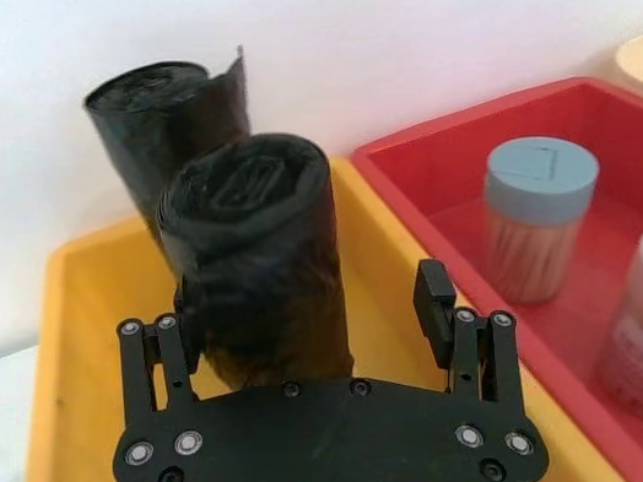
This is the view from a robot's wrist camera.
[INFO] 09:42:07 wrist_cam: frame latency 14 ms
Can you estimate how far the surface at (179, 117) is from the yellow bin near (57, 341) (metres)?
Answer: about 0.125 m
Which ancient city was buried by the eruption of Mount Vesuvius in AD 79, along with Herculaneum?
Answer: Pompeii
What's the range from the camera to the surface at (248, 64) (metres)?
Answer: about 0.267 m
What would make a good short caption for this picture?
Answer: Robot gripper reaching over colourful bins
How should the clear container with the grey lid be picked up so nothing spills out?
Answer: Keep it upright, grip gently
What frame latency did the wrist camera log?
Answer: 14 ms
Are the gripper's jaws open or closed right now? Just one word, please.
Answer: Open
